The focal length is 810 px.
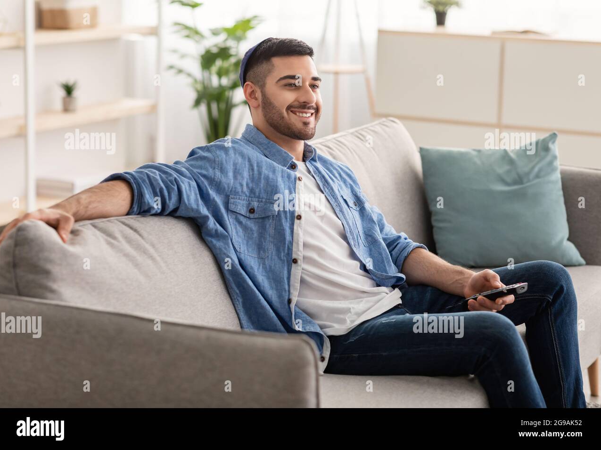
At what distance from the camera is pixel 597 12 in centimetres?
465

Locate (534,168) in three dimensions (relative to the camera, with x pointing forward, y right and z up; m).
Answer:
(2.71, 0.78, 0.19)

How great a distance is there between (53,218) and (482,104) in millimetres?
3057

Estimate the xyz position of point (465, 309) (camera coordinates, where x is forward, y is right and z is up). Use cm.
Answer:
(203, 41, -21)

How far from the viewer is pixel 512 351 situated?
64.0 inches

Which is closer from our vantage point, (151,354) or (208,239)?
(151,354)

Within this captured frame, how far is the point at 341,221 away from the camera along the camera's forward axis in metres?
1.99

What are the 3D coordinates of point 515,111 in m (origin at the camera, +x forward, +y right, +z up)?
(4.10, 1.09, 0.58)

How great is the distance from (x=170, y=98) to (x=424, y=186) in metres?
3.28

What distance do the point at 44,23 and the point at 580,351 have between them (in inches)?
129

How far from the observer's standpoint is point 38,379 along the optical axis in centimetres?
141

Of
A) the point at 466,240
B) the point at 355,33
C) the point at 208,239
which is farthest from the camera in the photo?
the point at 355,33

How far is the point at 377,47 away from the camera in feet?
14.3

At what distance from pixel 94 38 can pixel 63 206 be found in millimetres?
3052

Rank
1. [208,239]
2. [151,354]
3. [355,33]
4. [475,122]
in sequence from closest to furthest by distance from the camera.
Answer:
[151,354] → [208,239] → [475,122] → [355,33]

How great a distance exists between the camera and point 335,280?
1873mm

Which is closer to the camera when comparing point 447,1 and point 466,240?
point 466,240

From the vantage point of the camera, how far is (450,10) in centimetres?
502

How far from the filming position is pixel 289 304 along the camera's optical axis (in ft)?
5.92

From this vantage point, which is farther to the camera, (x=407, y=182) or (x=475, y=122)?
(x=475, y=122)

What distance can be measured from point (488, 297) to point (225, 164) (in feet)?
2.27

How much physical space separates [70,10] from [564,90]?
2.56m

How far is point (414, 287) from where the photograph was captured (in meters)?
2.09
